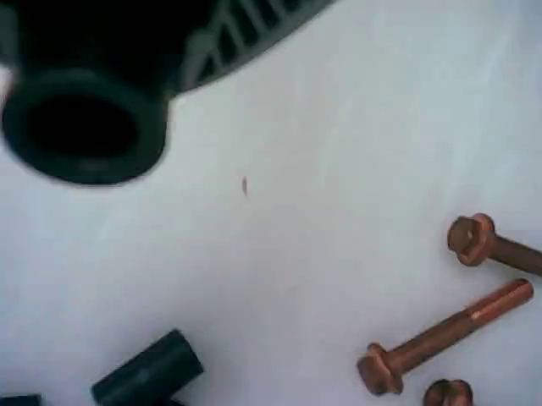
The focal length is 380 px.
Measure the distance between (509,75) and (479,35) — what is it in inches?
1.53

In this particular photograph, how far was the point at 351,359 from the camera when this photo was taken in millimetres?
279

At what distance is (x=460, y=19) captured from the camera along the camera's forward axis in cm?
30.6

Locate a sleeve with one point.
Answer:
(85,127)

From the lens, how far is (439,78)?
0.30 meters

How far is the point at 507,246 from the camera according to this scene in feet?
0.85

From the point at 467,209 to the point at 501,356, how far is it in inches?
4.15

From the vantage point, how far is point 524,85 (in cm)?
29.4

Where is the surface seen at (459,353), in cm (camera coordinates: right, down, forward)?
(13.6, 11.1, 27.2)

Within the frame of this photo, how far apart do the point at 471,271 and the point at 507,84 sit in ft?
0.48

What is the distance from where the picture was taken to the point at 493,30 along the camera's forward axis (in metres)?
0.30

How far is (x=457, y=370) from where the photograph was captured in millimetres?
271

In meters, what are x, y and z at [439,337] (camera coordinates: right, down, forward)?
(0.120, 0.097, 0.266)

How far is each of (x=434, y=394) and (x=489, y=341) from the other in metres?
0.06

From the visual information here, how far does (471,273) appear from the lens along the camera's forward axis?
0.28 meters
